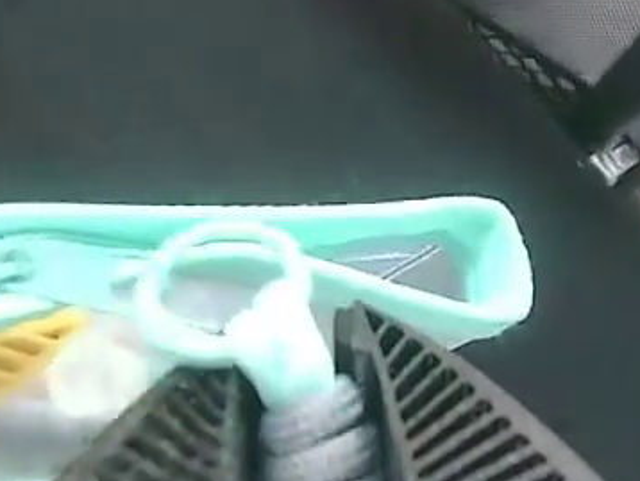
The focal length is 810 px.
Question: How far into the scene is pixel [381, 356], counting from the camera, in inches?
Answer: About 4.6 inches.

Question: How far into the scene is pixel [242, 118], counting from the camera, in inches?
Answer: About 17.2 inches.

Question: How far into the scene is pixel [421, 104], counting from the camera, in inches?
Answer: About 19.0 inches.

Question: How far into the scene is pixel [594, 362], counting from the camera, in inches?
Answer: About 16.6 inches.

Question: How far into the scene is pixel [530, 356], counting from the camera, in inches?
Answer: About 16.2 inches.

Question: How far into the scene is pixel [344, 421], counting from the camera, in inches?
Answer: About 4.5 inches.

